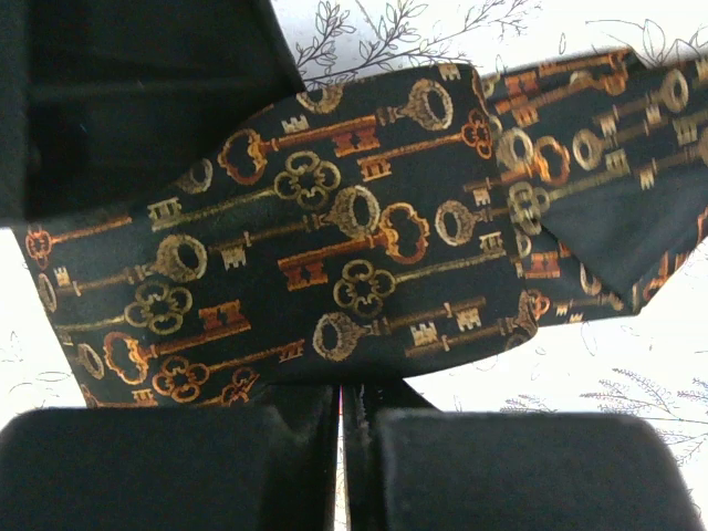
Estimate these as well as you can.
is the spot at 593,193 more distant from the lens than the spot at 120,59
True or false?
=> True
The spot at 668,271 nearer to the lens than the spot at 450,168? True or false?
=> False
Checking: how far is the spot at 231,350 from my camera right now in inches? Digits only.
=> 3.7
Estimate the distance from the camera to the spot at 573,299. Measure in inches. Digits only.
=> 5.9
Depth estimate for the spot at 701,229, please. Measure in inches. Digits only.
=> 5.9
